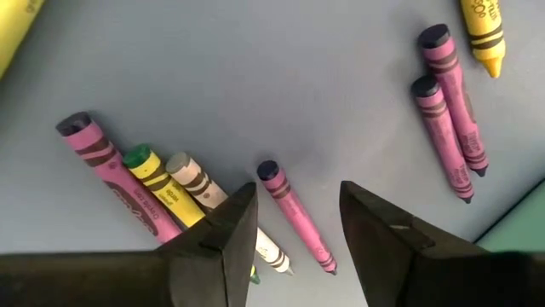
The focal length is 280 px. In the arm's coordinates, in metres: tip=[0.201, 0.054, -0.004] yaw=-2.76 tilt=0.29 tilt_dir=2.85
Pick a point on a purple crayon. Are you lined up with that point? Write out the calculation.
Purple crayon: at (427, 90)
Spot straight below the gripper: (297, 196)
Gap right in the picture ~ 0.045 m
Gap up in the picture ~ 0.040 m
Picture right, in the arm's axes = (cos(yaw), sin(yaw)) = (cos(-2.76), sin(-2.76)) = (-0.928, -0.372)
Picture up, in the arm's axes = (-sin(yaw), cos(yaw)) = (0.372, -0.928)
Move = gap right * picture right + gap up * picture up = 0.045 * (-0.928, -0.372) + 0.040 * (0.372, -0.928) = (-0.027, -0.054) m
Target = tip + move = (0.201, 0.054) + (-0.027, -0.054) = (0.174, 0.000) m
Length of the move = sqrt((-0.027)**2 + (-0.054)**2) = 0.060 m
Lined up (within 0.02 m)? 0.060 >= 0.02, so no
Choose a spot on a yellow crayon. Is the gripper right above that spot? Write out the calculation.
Yellow crayon: at (487, 32)
Spot straight below the gripper: (297, 196)
Gap right in the picture ~ 0.062 m
Gap up in the picture ~ 0.059 m
Picture right, in the arm's axes = (cos(yaw), sin(yaw)) = (cos(-2.76), sin(-2.76)) = (-0.928, -0.372)
Picture up, in the arm's axes = (-sin(yaw), cos(yaw)) = (0.372, -0.928)
Move = gap right * picture right + gap up * picture up = 0.062 * (-0.928, -0.372) + 0.059 * (0.372, -0.928) = (-0.036, -0.078) m
Target = tip + move = (0.201, 0.054) + (-0.036, -0.078) = (0.165, -0.024) m
Length of the move = sqrt((-0.036)**2 + (-0.078)**2) = 0.086 m
Lined up (within 0.02 m)? 0.086 >= 0.02, so no
